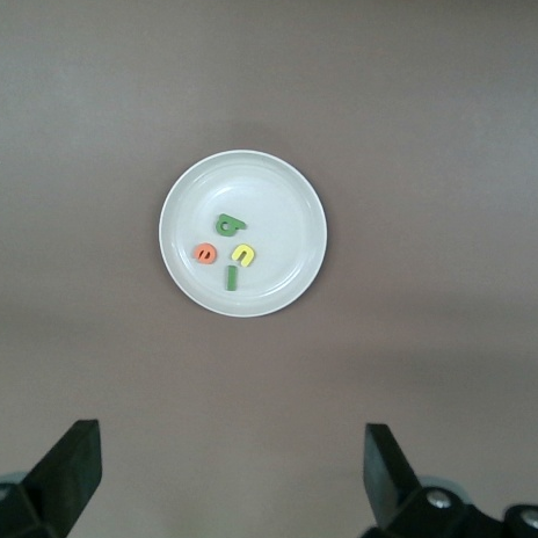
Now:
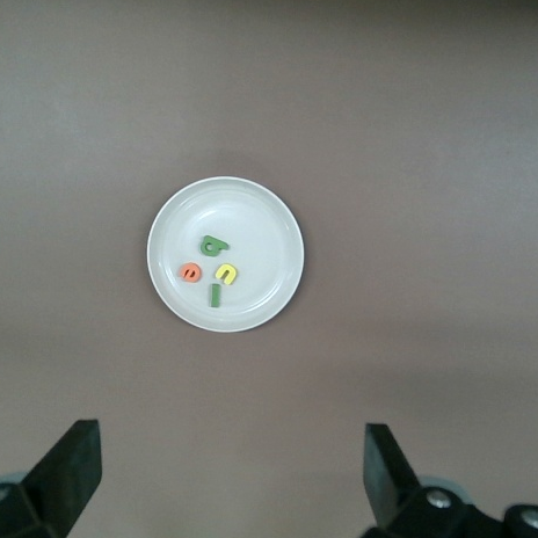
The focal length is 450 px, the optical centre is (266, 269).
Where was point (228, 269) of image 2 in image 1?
[246, 250]
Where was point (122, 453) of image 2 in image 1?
[135, 441]
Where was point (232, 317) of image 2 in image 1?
[249, 301]
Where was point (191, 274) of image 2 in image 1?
[206, 255]
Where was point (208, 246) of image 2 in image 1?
[223, 225]
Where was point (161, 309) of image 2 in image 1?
[175, 292]
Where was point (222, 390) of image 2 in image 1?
[238, 377]
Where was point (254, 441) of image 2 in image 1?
[272, 430]
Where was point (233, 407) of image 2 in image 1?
[250, 395]
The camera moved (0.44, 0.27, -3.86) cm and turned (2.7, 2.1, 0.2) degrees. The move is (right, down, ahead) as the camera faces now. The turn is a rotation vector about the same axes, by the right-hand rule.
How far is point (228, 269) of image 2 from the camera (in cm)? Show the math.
Same point in image 1: (246, 250)
Lens distortion: small
Without the rotation = (246, 250) rotated by (-2.7, -2.1, -0.2) degrees = (229, 271)
Parallax in y = 271 − 269 = 2 px, too small to triangulate
Depth ≈ 58.9 cm
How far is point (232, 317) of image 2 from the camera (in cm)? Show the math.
Same point in image 1: (249, 301)
Lens distortion: small
Without the rotation = (249, 301) rotated by (-2.7, -2.1, -0.2) degrees = (232, 323)
Parallax in y = 323 − 317 = 6 px, too small to triangulate
Depth ≈ 59.5 cm
